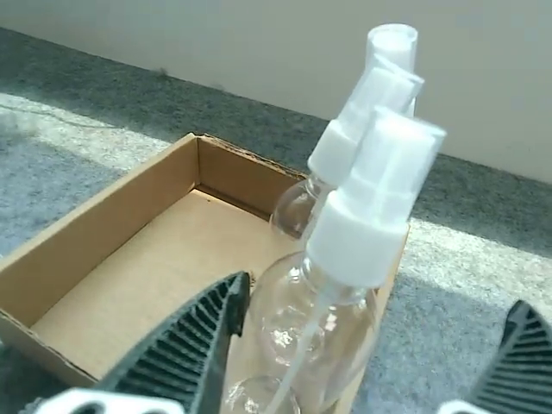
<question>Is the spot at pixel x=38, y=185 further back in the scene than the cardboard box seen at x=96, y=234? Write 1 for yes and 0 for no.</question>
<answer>1</answer>
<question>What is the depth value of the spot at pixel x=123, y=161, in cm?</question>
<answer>29.3 cm or so.</answer>
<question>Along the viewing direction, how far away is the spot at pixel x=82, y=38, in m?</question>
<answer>I'd estimate 0.415 m.</answer>
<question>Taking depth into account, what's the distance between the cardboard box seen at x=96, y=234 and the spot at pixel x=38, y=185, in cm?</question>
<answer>Close to 8.9 cm.</answer>
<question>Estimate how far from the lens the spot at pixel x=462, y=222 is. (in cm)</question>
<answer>Approximately 30.1 cm.</answer>
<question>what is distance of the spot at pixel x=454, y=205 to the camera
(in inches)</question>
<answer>Estimated at 12.4 in.</answer>
